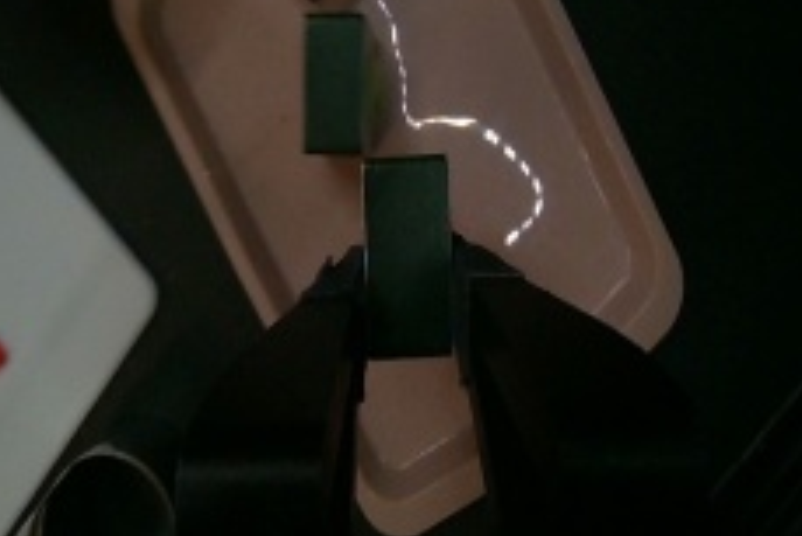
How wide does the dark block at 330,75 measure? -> The dark block at 330,75: about 20 millimetres.
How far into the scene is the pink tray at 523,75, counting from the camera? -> Roughly 220 millimetres.
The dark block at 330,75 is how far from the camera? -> Somewhere near 184 millimetres.
